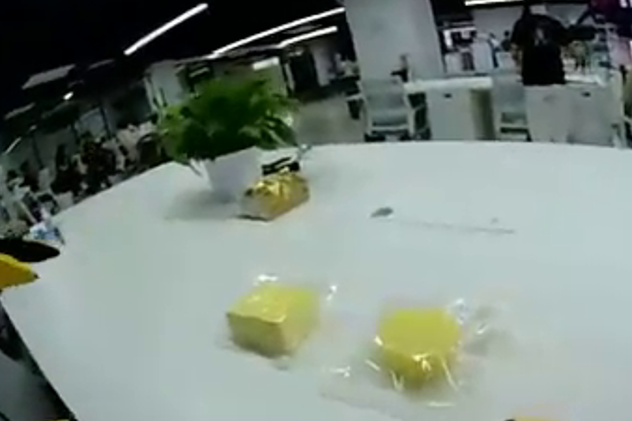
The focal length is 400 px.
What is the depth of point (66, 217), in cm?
155.6
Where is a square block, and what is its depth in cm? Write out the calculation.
Location: (273, 317)
Edge pixels: (227, 312), (316, 325)
Size in the image = sqrt((316 - 227)**2 + (325 - 312)**2) = 90 px
Physical size ~ 10.3 cm
Depth = focal length * physical size / size in the image = 400 * 10.3 / 90 = 45.8 cm
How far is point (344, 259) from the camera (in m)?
0.591
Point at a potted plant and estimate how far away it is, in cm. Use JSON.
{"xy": [230, 122], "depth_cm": 91.8}
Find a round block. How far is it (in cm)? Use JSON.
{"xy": [419, 345], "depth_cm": 33.4}
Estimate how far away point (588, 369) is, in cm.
27.4
